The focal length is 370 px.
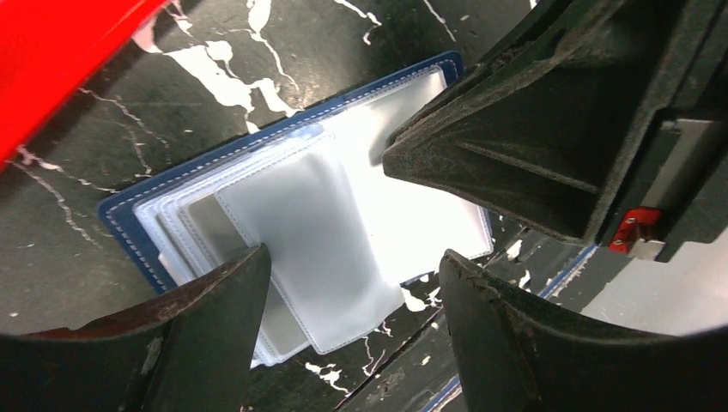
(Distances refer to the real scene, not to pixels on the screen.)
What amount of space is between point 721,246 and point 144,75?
0.54 m

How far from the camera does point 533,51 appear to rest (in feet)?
0.33

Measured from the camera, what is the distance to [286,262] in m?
0.16

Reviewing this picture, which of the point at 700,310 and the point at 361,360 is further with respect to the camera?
the point at 700,310

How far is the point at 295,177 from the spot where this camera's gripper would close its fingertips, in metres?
0.04

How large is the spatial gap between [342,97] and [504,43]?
0.06 meters

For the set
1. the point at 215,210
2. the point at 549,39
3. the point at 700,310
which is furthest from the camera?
the point at 700,310

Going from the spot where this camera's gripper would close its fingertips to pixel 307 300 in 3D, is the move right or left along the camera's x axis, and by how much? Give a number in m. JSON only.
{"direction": "left", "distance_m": 0.021}

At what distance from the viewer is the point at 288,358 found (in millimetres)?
195

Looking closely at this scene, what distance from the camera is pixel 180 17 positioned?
122 millimetres

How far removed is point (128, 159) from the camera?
13.1 cm

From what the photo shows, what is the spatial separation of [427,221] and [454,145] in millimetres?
68

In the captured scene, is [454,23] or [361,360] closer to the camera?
[454,23]

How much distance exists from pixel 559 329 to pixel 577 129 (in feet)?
0.22

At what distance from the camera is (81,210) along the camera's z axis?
0.428 feet

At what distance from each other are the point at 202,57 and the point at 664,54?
0.13m

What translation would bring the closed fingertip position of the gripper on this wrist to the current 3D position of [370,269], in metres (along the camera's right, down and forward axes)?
(0.009, 0.012, 0.033)

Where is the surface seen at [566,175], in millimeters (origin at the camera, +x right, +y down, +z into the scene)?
(63, -10, 110)

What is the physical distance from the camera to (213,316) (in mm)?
94

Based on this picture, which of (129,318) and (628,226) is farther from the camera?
(628,226)

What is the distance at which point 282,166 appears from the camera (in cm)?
14.9

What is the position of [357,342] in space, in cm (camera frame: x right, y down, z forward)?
(0.0, 7.6, 21.2)

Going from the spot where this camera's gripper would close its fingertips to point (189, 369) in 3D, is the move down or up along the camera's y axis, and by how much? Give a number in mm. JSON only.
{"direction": "down", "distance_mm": 17}

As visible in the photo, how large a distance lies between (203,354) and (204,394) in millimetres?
10

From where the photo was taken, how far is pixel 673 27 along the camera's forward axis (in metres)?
0.07

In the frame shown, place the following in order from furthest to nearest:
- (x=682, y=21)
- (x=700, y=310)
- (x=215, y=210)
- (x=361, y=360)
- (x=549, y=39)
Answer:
1. (x=700, y=310)
2. (x=361, y=360)
3. (x=215, y=210)
4. (x=549, y=39)
5. (x=682, y=21)

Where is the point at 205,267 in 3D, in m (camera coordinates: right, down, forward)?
(-0.062, 0.023, 0.151)
